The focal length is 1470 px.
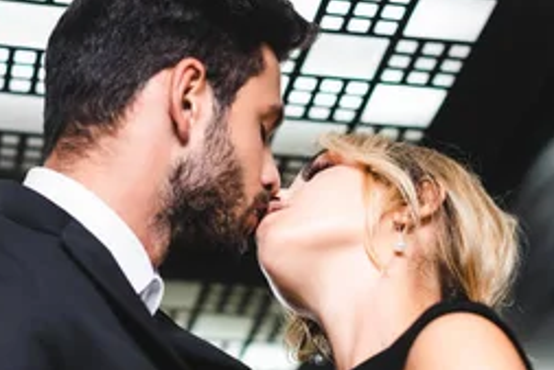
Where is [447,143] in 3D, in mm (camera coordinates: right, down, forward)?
(415, -101, 3595)

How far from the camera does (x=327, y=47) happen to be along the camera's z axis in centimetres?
320

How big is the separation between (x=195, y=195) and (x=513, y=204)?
1.68 m

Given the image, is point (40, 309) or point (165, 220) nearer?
point (40, 309)

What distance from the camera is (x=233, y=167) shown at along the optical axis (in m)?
2.16

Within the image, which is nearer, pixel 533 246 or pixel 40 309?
pixel 40 309

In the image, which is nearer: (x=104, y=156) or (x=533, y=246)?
(x=104, y=156)

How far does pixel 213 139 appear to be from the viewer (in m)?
2.15

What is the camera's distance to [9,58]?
3293mm

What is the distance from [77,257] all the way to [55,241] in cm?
5

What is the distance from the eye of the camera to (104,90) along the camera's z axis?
2159mm

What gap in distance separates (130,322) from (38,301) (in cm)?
15

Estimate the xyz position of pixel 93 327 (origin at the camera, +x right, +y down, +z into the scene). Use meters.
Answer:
(-0.22, 0.17, 1.71)

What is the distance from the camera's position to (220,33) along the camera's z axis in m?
2.22

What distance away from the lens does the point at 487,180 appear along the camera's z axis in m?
3.72

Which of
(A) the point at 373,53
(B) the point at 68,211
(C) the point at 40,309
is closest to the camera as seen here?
(C) the point at 40,309

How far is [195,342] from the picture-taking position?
1.90 meters

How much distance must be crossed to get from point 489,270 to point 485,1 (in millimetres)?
837

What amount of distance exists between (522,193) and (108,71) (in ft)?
5.38

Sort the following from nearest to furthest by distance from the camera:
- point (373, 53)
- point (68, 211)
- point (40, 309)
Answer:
1. point (40, 309)
2. point (68, 211)
3. point (373, 53)

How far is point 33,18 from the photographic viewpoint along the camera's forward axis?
312 cm

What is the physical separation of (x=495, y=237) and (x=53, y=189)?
2.49 feet

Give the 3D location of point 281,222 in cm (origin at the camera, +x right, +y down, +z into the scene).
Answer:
(1, 6, 233)
